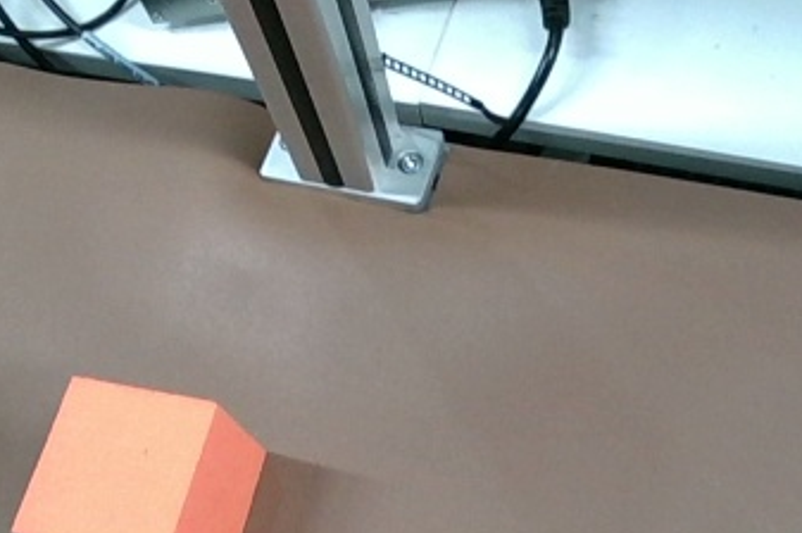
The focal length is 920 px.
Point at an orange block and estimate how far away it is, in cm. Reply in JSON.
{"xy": [143, 484], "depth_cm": 31.8}
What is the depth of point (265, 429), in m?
0.387
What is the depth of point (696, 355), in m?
0.373
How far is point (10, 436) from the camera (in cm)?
40.2
